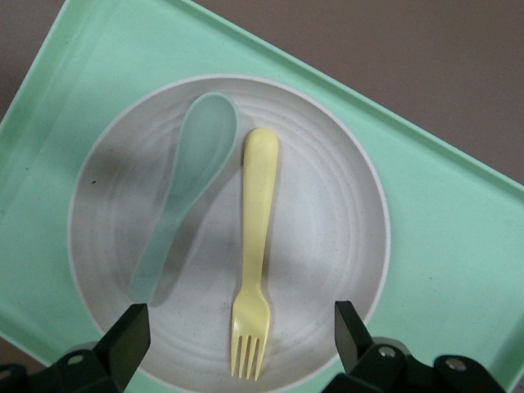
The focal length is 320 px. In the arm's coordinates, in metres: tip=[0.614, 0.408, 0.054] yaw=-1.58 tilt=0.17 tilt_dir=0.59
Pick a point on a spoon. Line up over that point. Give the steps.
Spoon: pixel (210, 124)
Going straight down, the gripper lands at: (253, 290)
Offset right in the image ~ -0.025 m
Offset up in the image ~ 0.106 m
Image right, in the arm's axes = (cos(yaw), sin(yaw)) = (cos(-1.58), sin(-1.58)) = (-0.009, -1.000)
Image up, in the arm's axes = (-sin(yaw), cos(yaw)) = (1.000, -0.009)
Move = offset right * image right + offset up * image up = -0.025 * (-0.009, -1.000) + 0.106 * (1.000, -0.009) = (0.106, 0.024) m
Target = tip + move = (0.614, 0.408) + (0.106, 0.024) = (0.720, 0.432) m
Length of the move = sqrt(0.106**2 + 0.024**2) = 0.109 m
Lined up already (within 0.02 m)? 0.109 >= 0.02, so no
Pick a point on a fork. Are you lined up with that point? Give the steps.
Fork: pixel (251, 313)
Going straight down, the gripper lands at: (253, 290)
Offset right in the image ~ -0.002 m
Offset up in the image ~ -0.016 m
Image right, in the arm's axes = (cos(yaw), sin(yaw)) = (cos(-1.58), sin(-1.58)) = (-0.009, -1.000)
Image up, in the arm's axes = (-sin(yaw), cos(yaw)) = (1.000, -0.009)
Move = offset right * image right + offset up * image up = -0.002 * (-0.009, -1.000) + (-0.016) * (1.000, -0.009) = (-0.016, 0.002) m
Target = tip + move = (0.614, 0.408) + (-0.016, 0.002) = (0.598, 0.410) m
Length of the move = sqrt((-0.016)**2 + 0.002**2) = 0.016 m
Lined up (within 0.02 m)? 0.016 < 0.02, so yes
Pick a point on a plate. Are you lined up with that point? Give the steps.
Plate: pixel (328, 237)
Going straight down, the gripper lands at: (253, 290)
Offset right in the image ~ 0.050 m
Offset up in the image ~ 0.033 m
Image right, in the arm's axes = (cos(yaw), sin(yaw)) = (cos(-1.58), sin(-1.58)) = (-0.009, -1.000)
Image up, in the arm's axes = (-sin(yaw), cos(yaw)) = (1.000, -0.009)
Move = offset right * image right + offset up * image up = 0.050 * (-0.009, -1.000) + 0.033 * (1.000, -0.009) = (0.033, -0.050) m
Target = tip + move = (0.614, 0.408) + (0.033, -0.050) = (0.647, 0.358) m
Length of the move = sqrt(0.033**2 + (-0.050)**2) = 0.060 m
Lined up (within 0.02 m)? 0.060 >= 0.02, so no
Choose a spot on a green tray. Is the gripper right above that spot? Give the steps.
Green tray: pixel (452, 299)
Going straight down, the gripper lands at: (253, 290)
Offset right in the image ~ 0.130 m
Offset up in the image ~ -0.008 m
Image right, in the arm's axes = (cos(yaw), sin(yaw)) = (cos(-1.58), sin(-1.58)) = (-0.009, -1.000)
Image up, in the arm's axes = (-sin(yaw), cos(yaw)) = (1.000, -0.009)
Move = offset right * image right + offset up * image up = 0.130 * (-0.009, -1.000) + (-0.008) * (1.000, -0.009) = (-0.009, -0.130) m
Target = tip + move = (0.614, 0.408) + (-0.009, -0.130) = (0.605, 0.278) m
Length of the move = sqrt((-0.009)**2 + (-0.130)**2) = 0.130 m
Lined up (within 0.02 m)? 0.130 >= 0.02, so no
